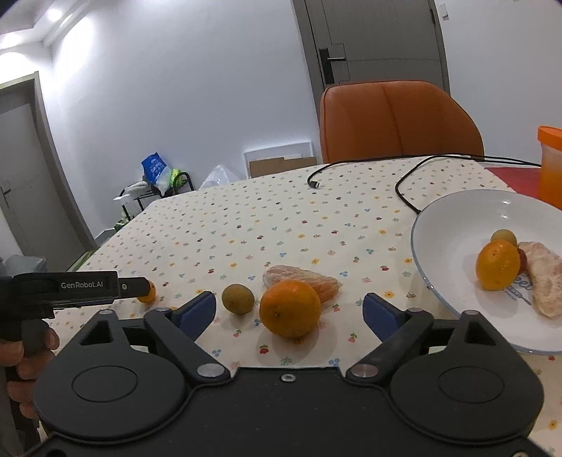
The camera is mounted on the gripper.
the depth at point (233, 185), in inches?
Roughly 19.9 in
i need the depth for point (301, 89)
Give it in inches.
Roughly 56.7 in
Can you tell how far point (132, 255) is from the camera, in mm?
Roughly 346 mm
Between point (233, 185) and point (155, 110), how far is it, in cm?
Roughly 162.5 cm
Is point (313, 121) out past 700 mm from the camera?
Yes
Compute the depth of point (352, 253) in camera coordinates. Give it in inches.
Roughly 9.8 in
